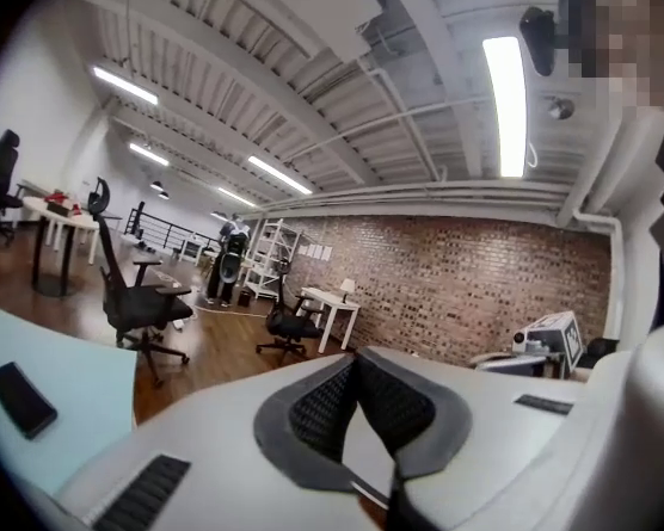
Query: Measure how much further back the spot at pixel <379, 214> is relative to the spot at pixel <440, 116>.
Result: Around 6 ft
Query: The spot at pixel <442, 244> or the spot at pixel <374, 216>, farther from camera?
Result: The spot at pixel <374, 216>
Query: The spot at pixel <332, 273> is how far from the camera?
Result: Around 11 ft
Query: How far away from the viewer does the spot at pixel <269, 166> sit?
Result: Around 8 ft
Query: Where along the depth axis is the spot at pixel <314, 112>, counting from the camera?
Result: Around 6 ft
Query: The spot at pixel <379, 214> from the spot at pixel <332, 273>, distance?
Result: Around 5 ft
